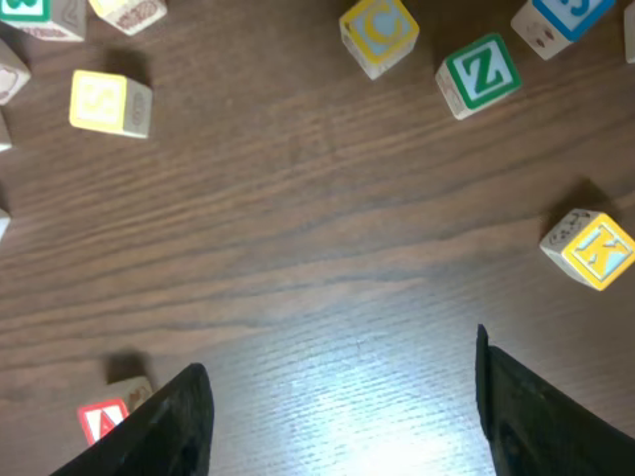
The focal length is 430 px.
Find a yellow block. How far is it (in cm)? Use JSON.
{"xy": [602, 251], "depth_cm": 21.9}
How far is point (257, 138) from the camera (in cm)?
25.5
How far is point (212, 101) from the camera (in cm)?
25.4
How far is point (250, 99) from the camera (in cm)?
25.3
